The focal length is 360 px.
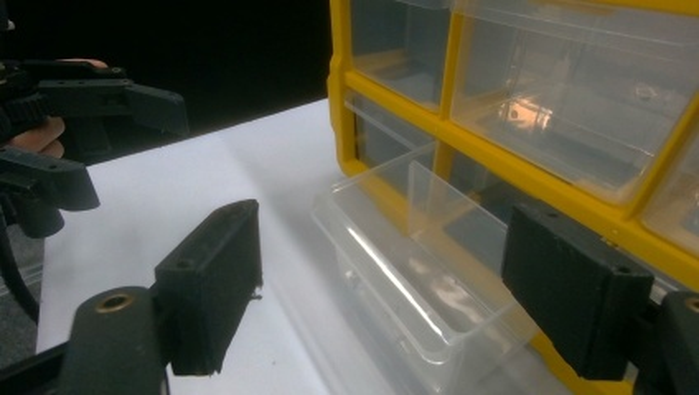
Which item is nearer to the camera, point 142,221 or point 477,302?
point 477,302

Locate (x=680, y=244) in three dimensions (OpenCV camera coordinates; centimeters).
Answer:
(13.8, 2.0, 14.8)

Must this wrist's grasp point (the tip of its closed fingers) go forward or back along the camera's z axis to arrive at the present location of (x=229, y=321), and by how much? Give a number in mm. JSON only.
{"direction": "back", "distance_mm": 37}

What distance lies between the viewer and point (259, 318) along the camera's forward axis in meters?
0.270

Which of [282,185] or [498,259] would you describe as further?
[282,185]

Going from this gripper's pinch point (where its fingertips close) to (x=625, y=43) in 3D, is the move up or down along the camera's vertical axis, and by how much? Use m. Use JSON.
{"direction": "up", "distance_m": 0.064}

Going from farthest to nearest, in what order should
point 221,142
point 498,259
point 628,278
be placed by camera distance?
1. point 221,142
2. point 498,259
3. point 628,278

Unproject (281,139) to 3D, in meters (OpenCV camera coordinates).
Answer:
(-0.090, -0.077, 0.475)

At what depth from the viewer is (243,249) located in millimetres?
80

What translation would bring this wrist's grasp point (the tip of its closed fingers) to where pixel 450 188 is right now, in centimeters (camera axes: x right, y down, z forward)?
(5.4, -1.2, 10.8)

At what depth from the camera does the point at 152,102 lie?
0.223 metres

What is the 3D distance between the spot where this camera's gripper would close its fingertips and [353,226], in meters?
0.080

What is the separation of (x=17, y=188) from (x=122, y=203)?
0.808ft

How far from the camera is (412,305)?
6.10 inches

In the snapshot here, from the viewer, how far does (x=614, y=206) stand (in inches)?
6.65

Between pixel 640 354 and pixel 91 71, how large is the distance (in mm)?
294

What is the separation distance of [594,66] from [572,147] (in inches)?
1.55

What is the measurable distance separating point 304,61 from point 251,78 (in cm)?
8.7

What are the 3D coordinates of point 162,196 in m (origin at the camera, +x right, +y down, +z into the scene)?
(-0.204, -0.001, 0.390)

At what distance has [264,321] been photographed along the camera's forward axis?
26.8 centimetres

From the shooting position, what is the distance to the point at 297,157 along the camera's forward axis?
441mm

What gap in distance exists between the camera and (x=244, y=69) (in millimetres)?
535

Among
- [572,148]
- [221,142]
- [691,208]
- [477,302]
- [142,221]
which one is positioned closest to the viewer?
[691,208]

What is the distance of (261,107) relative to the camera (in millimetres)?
567

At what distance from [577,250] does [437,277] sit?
224 millimetres

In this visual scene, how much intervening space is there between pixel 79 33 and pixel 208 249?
1.937 ft
